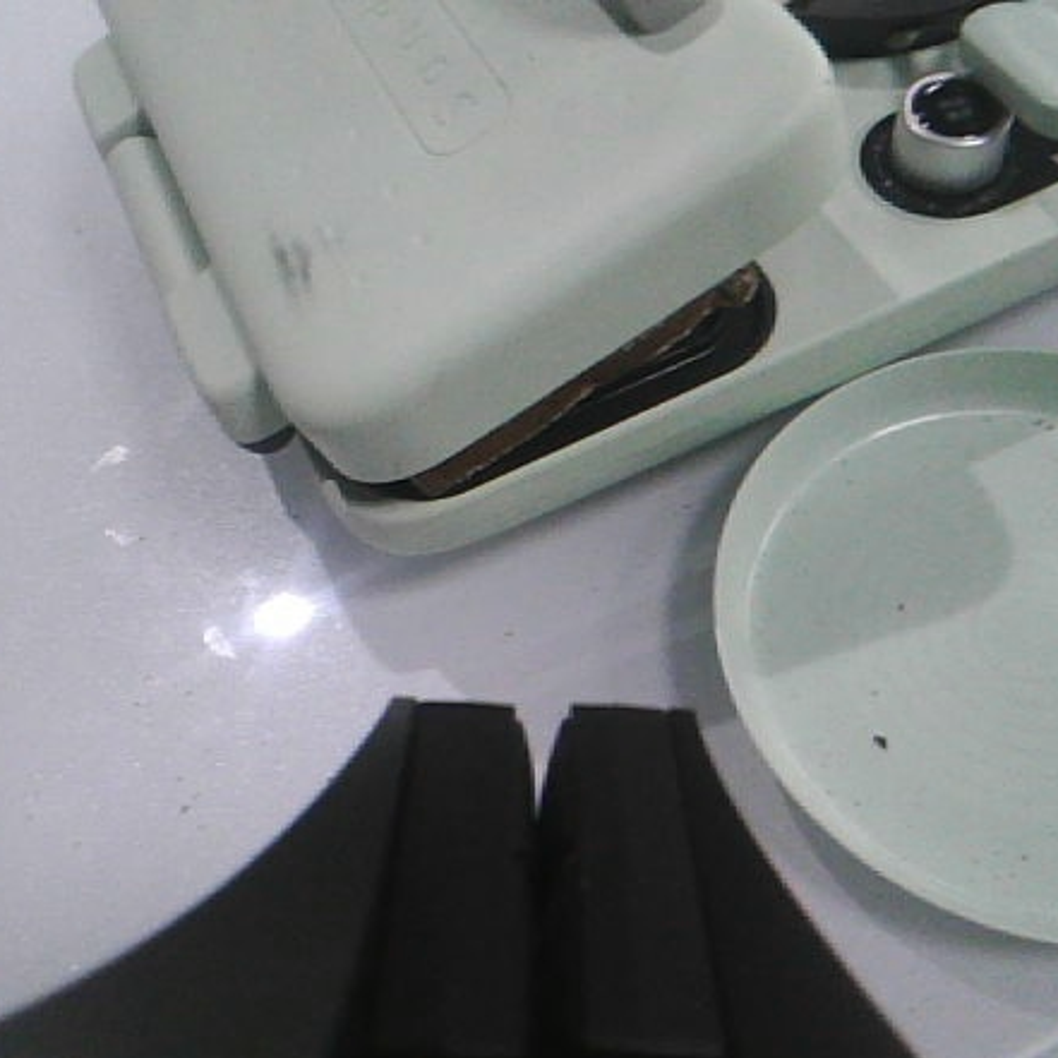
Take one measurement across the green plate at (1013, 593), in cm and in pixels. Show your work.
Real size ≈ 17.8 cm
Edges: (1012, 353), (1012, 932)
Apparent size = 932 − 353 = 579 px
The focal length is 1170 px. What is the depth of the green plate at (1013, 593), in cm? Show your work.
Depth = focal length × real size / apparent size = 1170 × 17.8 / 579 = 36.0 cm
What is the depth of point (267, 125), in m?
0.34
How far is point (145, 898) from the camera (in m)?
0.34
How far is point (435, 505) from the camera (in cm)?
32.6
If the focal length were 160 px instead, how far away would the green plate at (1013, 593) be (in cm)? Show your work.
Depth = focal length × real size / apparent size = 160 × 17.8 / 579 = 4.9 cm
